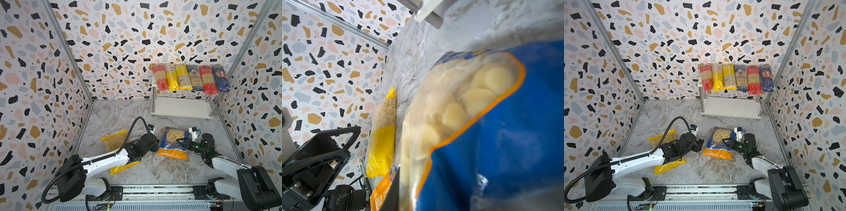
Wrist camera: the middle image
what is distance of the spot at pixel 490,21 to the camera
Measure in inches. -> 7.4
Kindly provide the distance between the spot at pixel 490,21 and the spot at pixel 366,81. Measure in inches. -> 29.4
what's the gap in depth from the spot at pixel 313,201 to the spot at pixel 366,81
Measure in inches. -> 23.8
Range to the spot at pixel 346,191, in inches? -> 16.3
